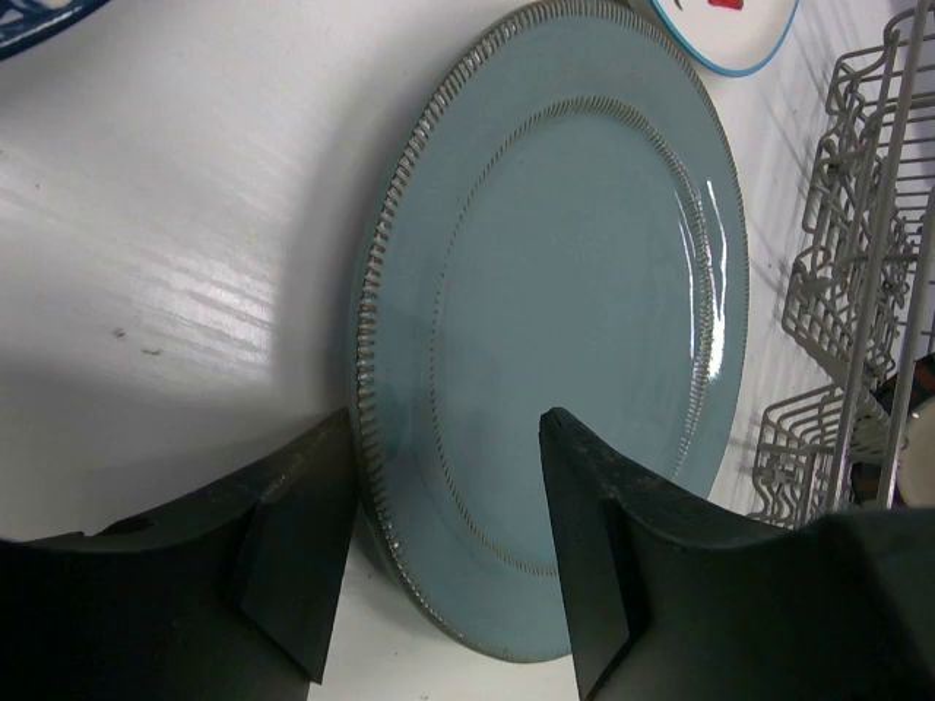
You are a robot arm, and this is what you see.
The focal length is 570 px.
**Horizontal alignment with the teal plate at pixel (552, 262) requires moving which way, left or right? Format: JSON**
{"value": "right"}

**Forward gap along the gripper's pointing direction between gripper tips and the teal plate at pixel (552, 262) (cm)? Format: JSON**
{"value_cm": 6.2}

